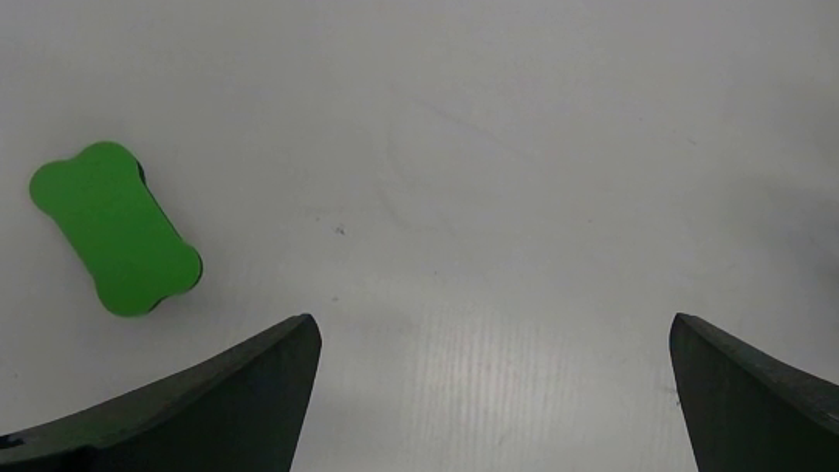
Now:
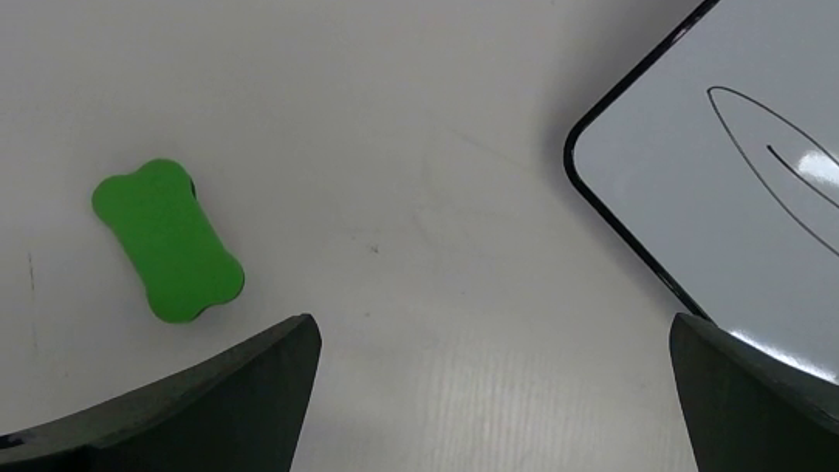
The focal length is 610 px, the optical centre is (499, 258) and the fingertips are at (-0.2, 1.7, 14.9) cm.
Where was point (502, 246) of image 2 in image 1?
[476, 224]
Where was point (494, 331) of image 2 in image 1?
[469, 312]
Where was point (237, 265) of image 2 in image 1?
[194, 253]
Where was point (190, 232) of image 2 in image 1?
[140, 219]
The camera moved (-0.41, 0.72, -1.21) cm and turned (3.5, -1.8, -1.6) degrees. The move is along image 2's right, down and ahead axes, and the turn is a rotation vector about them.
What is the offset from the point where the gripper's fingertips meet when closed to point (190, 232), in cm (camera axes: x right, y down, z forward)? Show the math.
Same point in image 1: (140, 219)
Lens distortion: small
Without the rotation = (140, 219) rotated by (-3.5, 1.8, 1.6) degrees = (167, 247)
Parallax in x = 167 - 190 = -23 px
Pixels from centre = 167 - 499 = -332 px
Depth = (focal length × move right - pixels from centre × move ahead) / parallax = (610 × (-0.41) - (-332) × (-1.21)) / (-23) = (-250.1 - 401.72) / (-23) = -651.82 / (-23) = 28.3 cm
Right of the camera ≈ -14.5 cm
Down from the camera ≈ -1.3 cm
Offset = (right, down, depth) - fingertips = (-14.5, -1.3, 28.3) - (-0.2, 1.7, 14.9) = (-14.3, -3.0, 13.4) cm
Between the fingers? no
